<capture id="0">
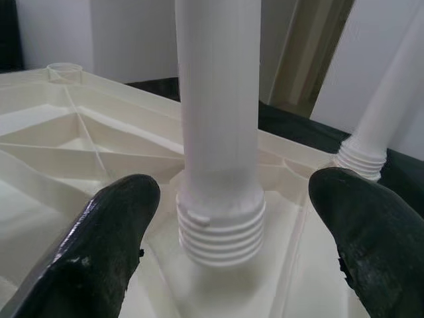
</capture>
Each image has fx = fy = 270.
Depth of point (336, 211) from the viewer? around 0.082 m
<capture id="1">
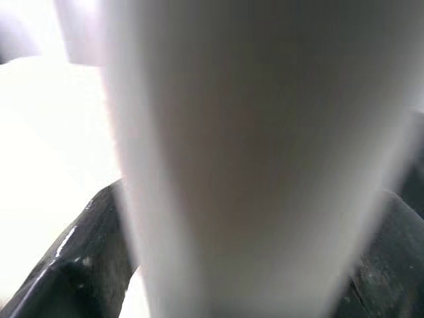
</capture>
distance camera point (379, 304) around 0.066 m
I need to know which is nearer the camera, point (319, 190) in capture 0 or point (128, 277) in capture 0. point (128, 277) in capture 0
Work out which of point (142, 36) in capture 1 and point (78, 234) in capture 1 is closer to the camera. point (78, 234) in capture 1
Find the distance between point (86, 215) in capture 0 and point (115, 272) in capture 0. around 0.016 m
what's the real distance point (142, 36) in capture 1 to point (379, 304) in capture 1 around 0.097 m
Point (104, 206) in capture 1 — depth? around 0.067 m
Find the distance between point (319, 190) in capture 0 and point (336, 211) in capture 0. around 0.013 m
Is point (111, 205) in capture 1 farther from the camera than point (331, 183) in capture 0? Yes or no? no
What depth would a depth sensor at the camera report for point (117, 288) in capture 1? around 0.066 m
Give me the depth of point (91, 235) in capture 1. around 0.060 m
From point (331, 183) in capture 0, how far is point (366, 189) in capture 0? around 0.012 m
